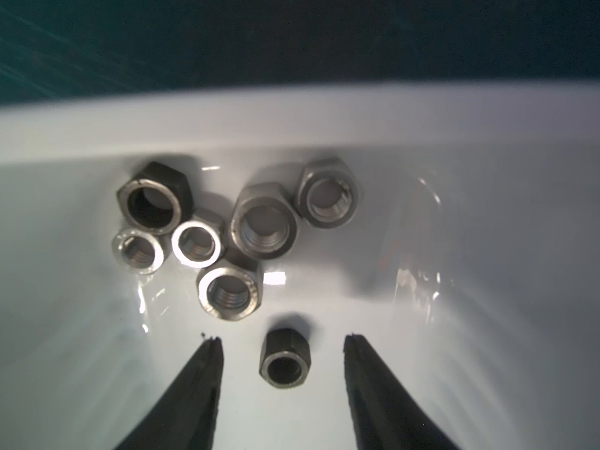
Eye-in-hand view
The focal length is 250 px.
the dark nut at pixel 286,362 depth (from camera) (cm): 11.0
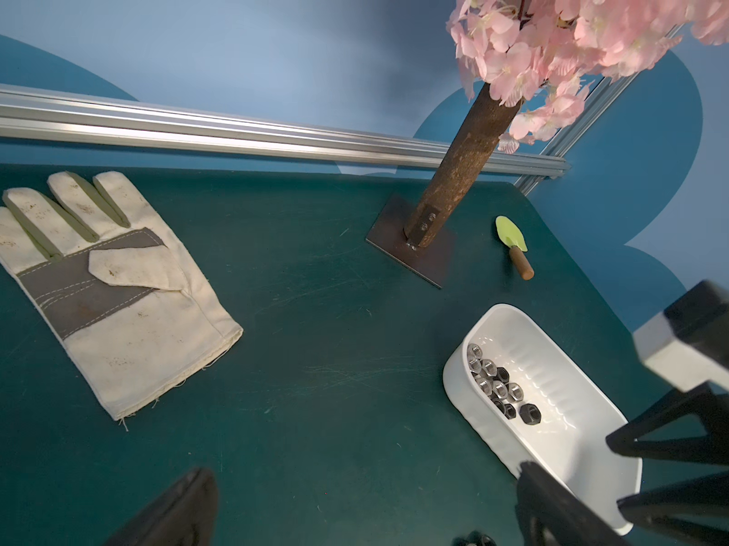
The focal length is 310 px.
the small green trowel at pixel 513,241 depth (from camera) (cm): 59.8
